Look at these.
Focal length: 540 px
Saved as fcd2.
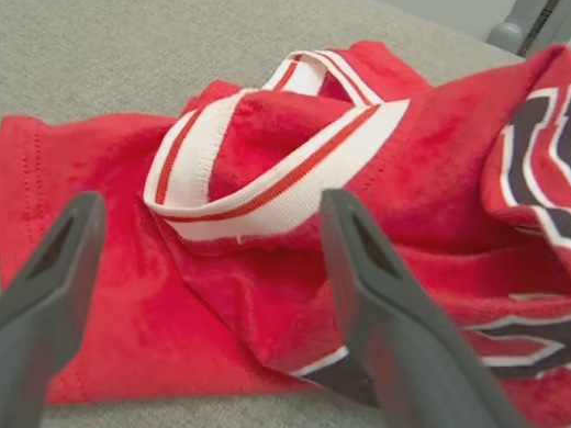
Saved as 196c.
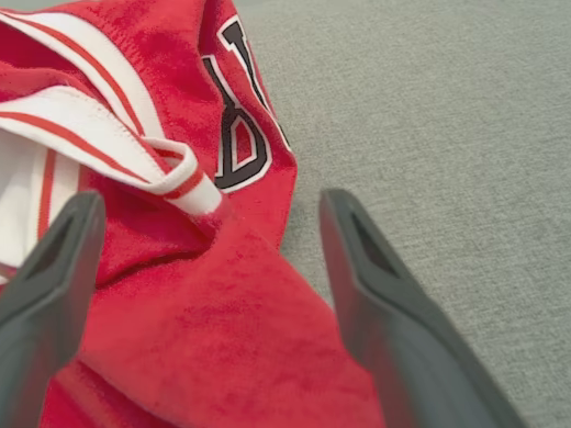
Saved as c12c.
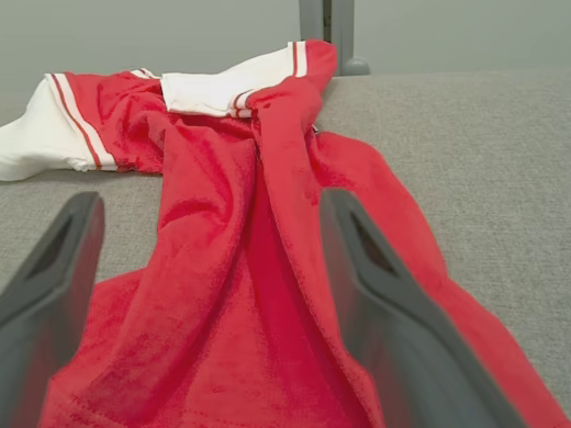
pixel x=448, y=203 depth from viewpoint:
312 millimetres.
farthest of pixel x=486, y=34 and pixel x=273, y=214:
Pixel x=486, y=34.
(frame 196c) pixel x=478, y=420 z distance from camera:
69 millimetres.
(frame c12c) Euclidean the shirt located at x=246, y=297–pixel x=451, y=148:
183 millimetres.
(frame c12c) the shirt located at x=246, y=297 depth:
245 millimetres.
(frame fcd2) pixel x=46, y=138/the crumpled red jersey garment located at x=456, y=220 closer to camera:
The crumpled red jersey garment located at x=456, y=220.
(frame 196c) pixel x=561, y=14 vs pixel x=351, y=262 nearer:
Pixel x=351, y=262.
